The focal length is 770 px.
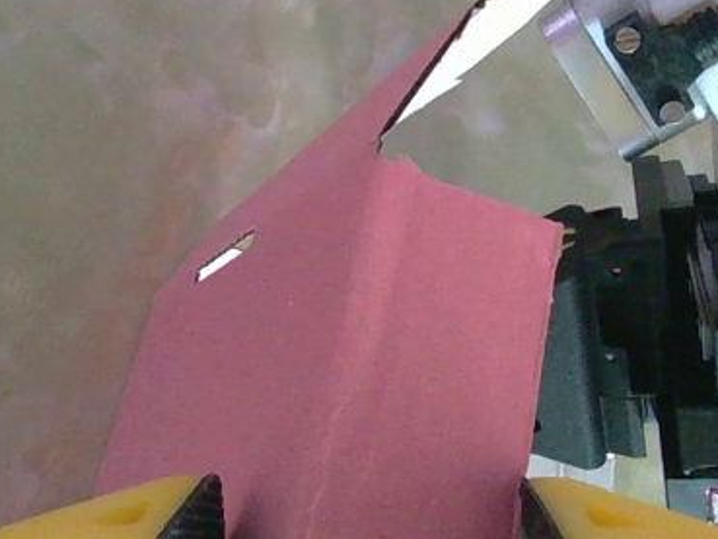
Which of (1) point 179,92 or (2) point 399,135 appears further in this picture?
(2) point 399,135

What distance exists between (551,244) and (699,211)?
12.5 centimetres

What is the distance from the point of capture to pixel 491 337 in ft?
0.271

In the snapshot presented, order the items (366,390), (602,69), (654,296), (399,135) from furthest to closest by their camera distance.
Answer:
(399,135)
(654,296)
(602,69)
(366,390)

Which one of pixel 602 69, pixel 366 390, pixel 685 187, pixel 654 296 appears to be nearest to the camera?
pixel 366 390

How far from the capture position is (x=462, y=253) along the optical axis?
0.086 metres

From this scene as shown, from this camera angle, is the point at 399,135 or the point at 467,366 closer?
the point at 467,366

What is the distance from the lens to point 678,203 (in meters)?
0.202

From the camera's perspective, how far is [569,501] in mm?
82

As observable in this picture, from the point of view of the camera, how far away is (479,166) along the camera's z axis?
28.1cm

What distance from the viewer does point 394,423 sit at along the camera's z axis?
7.5 cm

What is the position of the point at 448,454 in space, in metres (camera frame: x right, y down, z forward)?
(0.009, 0.018, 0.077)

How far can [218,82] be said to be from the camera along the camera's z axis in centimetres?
22.9

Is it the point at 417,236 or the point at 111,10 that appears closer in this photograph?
the point at 417,236

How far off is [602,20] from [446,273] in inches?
4.11

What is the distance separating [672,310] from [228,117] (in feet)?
0.445

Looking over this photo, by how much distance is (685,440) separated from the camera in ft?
0.569

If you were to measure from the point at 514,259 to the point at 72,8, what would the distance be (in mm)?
170

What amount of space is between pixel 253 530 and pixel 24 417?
12.7cm

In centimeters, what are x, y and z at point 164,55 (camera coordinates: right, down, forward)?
(-5.7, -6.3, 22.0)

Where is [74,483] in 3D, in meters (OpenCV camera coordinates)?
(-0.070, 0.053, 0.190)

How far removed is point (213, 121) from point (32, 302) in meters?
0.074

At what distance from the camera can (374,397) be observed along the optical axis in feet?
0.247
